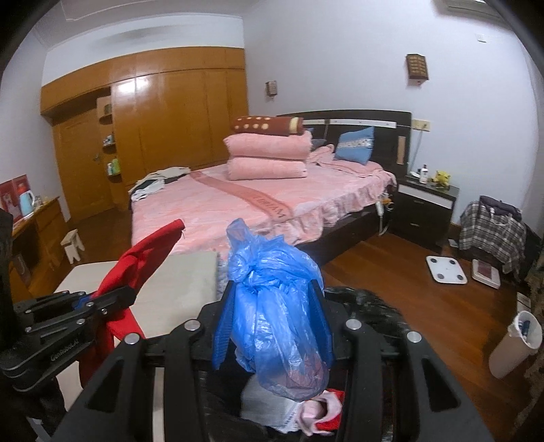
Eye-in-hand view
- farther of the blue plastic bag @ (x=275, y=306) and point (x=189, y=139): point (x=189, y=139)
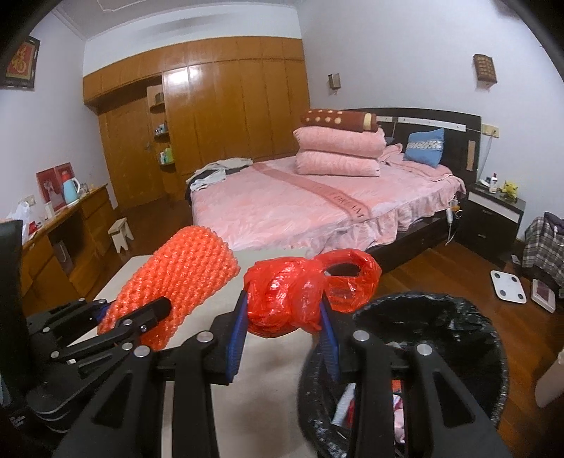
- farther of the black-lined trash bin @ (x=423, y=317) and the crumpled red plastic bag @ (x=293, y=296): the black-lined trash bin
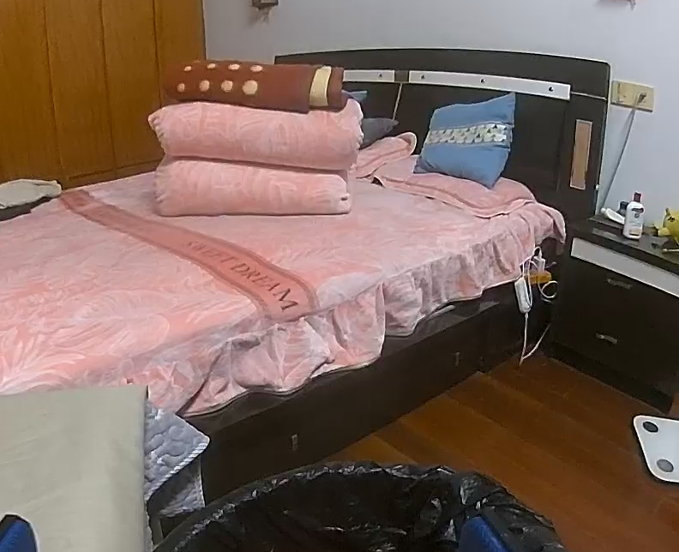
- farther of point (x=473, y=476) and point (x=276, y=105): point (x=276, y=105)
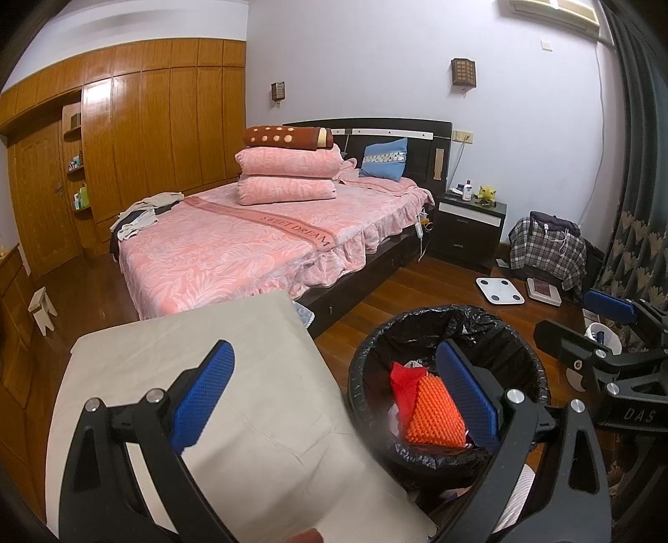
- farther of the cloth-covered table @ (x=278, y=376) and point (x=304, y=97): point (x=304, y=97)
